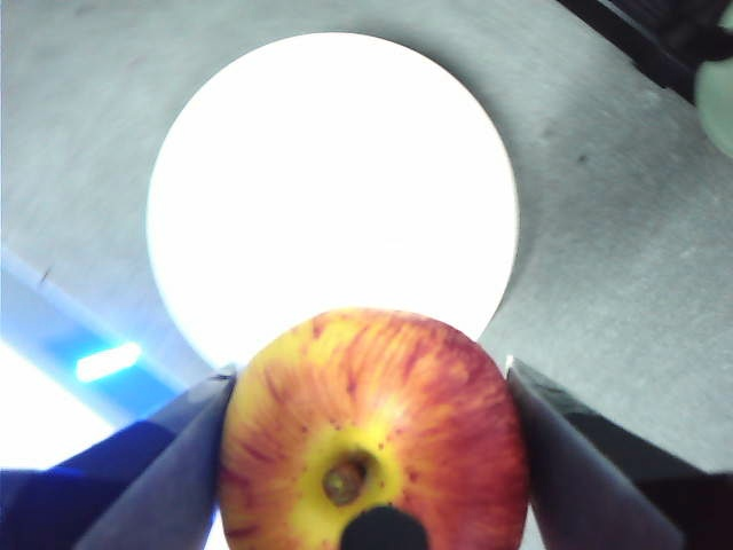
### What's the distance from my viewpoint to the plate seen at (333, 189)?
30.1 cm

### How far off is the apple seen at (372, 441) from whoever took this picture?
9.0 cm

### camera to the spot at pixel (378, 96) longer than camera to the spot at pixel (172, 473)? Return a boolean.
true

